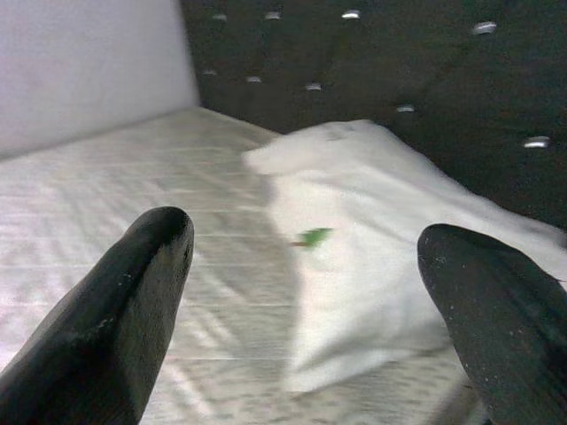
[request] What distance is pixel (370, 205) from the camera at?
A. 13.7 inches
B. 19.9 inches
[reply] B
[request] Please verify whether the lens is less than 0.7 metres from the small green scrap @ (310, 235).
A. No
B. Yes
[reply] B
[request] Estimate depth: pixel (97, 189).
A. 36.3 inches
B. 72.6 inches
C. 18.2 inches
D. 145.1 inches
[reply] A
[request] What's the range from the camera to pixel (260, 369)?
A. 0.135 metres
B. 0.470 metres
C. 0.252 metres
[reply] B
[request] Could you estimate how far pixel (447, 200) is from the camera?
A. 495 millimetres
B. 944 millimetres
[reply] A
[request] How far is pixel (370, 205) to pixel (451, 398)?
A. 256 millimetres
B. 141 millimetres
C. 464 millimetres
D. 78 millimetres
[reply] A
